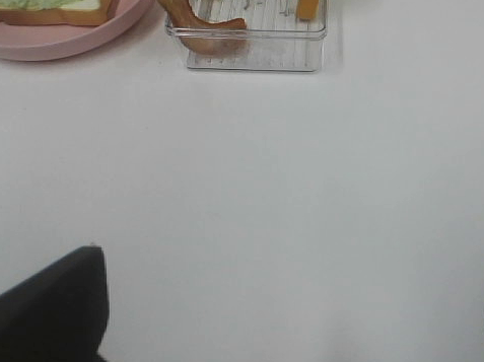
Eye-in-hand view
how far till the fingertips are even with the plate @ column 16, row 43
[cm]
Counting only the direction the gripper points, the plate @ column 16, row 43 is ahead of the jaw tips by 37.2 centimetres.
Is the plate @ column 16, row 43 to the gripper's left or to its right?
With respect to the fingers, the plate @ column 16, row 43 is located on the left.
